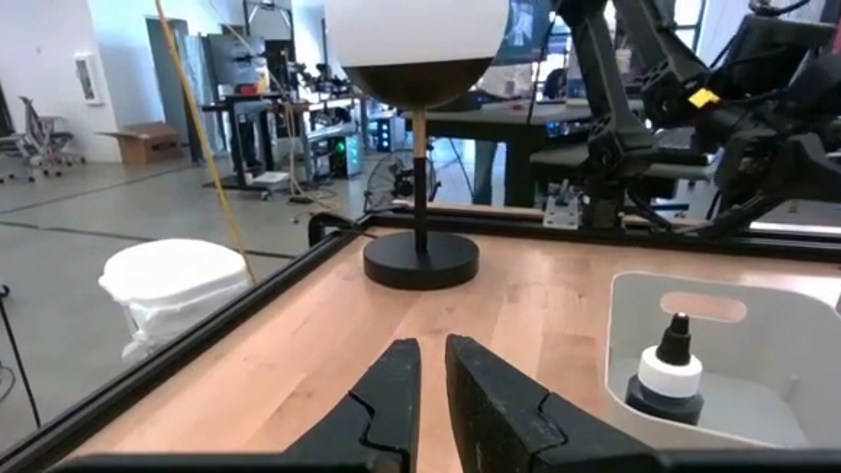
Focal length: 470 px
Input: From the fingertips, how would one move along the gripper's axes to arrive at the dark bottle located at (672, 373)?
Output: right by 14 centimetres; down by 8 centimetres; forward by 12 centimetres
